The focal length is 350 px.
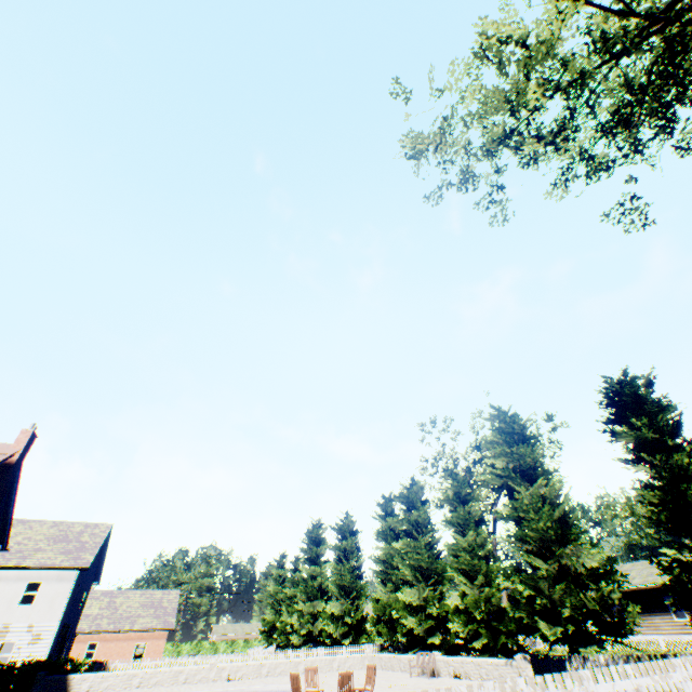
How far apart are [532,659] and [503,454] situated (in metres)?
10.1

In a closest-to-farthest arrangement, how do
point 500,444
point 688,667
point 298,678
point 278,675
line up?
point 688,667, point 298,678, point 500,444, point 278,675

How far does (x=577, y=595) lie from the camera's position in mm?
15617

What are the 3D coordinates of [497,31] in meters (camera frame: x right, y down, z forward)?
(4.40, -9.09, 10.02)

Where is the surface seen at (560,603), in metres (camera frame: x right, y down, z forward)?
(10.12, 12.16, 16.31)

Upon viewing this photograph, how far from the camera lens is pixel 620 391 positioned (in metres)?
17.2

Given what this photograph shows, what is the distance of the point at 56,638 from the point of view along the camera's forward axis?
26.2 metres

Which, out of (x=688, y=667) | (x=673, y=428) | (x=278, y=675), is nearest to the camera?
(x=688, y=667)

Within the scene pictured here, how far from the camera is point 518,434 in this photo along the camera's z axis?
21.8m

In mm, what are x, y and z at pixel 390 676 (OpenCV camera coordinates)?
(2586, 19034, 19938)

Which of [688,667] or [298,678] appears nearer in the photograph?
[688,667]

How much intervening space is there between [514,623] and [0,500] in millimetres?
29228

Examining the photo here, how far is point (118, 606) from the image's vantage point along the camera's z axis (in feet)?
144

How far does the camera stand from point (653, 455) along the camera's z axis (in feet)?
52.5

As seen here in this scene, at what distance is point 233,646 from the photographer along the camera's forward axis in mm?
76375

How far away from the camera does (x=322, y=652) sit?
27078mm

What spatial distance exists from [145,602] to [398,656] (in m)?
40.0

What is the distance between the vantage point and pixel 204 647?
7525 centimetres

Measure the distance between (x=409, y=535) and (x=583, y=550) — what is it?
44.0 ft

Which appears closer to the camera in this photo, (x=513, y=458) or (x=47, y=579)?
(x=513, y=458)

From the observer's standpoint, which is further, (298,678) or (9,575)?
(9,575)

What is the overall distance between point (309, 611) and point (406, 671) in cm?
2140

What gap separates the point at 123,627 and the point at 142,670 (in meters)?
28.8
